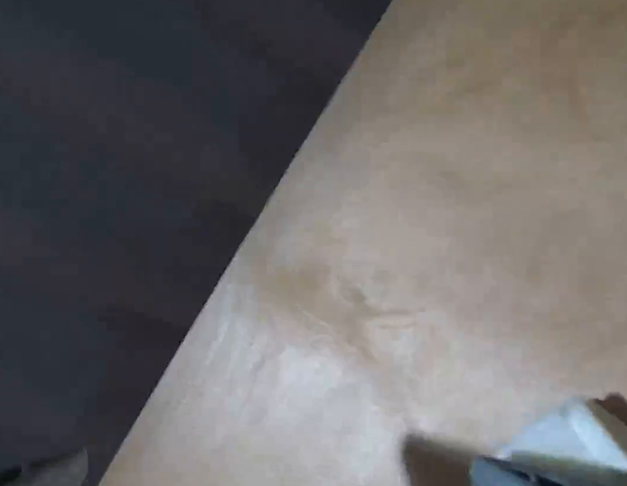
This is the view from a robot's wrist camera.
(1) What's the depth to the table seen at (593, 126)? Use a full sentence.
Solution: Along the camera's viewing axis, the table seen at (593, 126) is 175 mm out.
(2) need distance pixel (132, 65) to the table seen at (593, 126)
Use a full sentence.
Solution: The 3D distance between pixel (132, 65) and the table seen at (593, 126) comes to 671 mm.
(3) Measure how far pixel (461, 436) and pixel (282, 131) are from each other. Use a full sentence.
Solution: Going straight from pixel (461, 436) to pixel (282, 131) covers 737 mm.
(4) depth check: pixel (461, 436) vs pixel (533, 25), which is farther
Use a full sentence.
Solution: Between pixel (461, 436) and pixel (533, 25), the greater distance from the camera belongs to pixel (533, 25).
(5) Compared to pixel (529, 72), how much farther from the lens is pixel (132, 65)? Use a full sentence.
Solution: From the viewpoint, pixel (132, 65) is farther than pixel (529, 72) by approximately 529 mm.
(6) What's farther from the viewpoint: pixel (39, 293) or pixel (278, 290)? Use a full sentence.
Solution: In terms of distance to the camera, between pixel (39, 293) and pixel (278, 290) the larger belongs to pixel (39, 293).
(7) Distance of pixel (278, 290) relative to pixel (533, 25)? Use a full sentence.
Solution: The distance from pixel (533, 25) to pixel (278, 290) is 148 mm.
